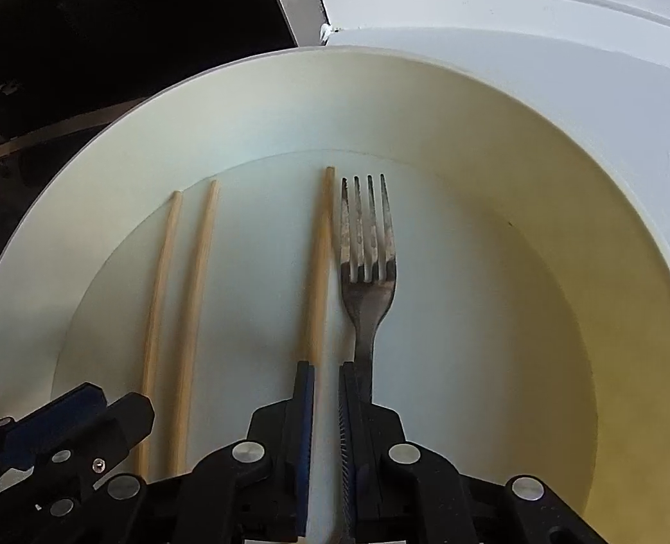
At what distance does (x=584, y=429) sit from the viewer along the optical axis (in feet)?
0.376

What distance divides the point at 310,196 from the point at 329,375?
3.18 inches

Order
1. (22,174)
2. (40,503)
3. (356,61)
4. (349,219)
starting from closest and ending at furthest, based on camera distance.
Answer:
(40,503) < (356,61) < (349,219) < (22,174)

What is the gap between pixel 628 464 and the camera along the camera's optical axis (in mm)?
88

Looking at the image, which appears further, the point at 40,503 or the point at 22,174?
the point at 22,174

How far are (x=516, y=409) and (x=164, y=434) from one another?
142 mm

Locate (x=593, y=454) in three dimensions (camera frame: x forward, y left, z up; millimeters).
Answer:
(110, -95, -65)

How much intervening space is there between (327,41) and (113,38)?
0.169 metres

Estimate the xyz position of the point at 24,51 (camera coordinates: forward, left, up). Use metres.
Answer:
(0.234, 0.281, 0.206)

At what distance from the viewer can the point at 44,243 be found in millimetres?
163

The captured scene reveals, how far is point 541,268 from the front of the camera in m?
0.142

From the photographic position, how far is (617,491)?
3.49 inches

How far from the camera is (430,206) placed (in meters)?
0.162

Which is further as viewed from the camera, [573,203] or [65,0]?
[65,0]

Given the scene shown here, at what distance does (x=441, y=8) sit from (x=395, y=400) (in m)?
0.271

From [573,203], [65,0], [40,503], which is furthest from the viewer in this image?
[65,0]

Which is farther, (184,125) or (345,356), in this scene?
(184,125)

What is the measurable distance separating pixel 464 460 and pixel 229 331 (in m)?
0.106

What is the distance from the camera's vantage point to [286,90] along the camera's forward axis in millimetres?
158

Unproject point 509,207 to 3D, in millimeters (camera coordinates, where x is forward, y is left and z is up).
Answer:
(146, -69, 26)

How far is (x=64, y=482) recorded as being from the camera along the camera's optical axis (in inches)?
2.98

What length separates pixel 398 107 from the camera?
5.77 inches
